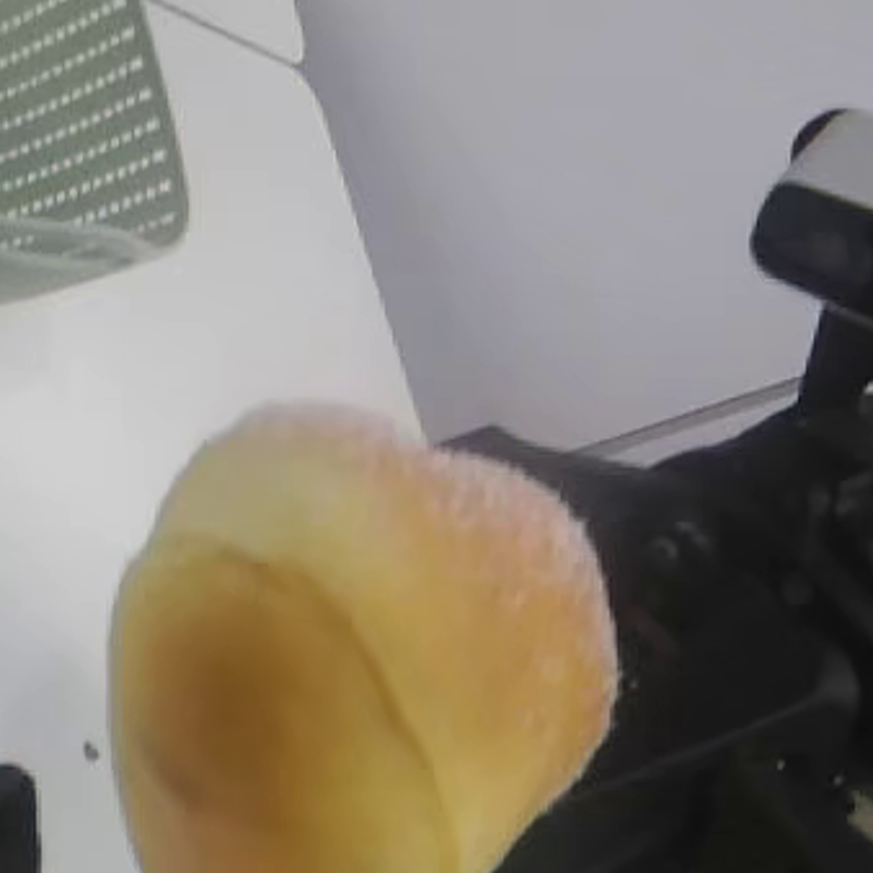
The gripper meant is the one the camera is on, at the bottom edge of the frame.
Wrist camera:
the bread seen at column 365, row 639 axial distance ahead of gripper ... 20mm
